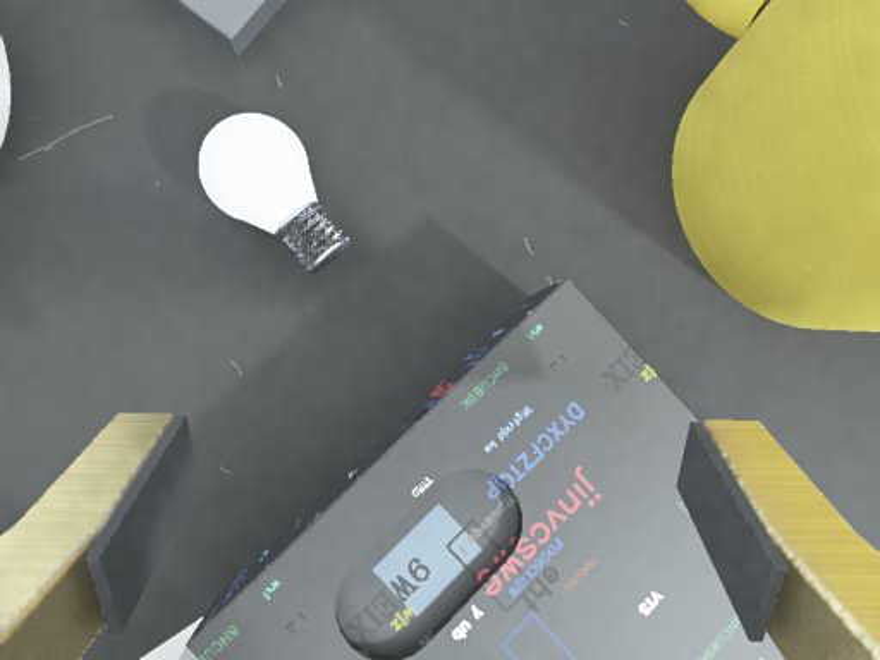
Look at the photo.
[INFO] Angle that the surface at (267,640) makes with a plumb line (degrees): 90
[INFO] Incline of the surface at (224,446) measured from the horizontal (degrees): 0
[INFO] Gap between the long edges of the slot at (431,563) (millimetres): 21
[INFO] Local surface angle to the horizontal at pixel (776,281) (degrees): 84
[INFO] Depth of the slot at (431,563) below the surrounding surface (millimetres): 4
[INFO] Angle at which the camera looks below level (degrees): 80
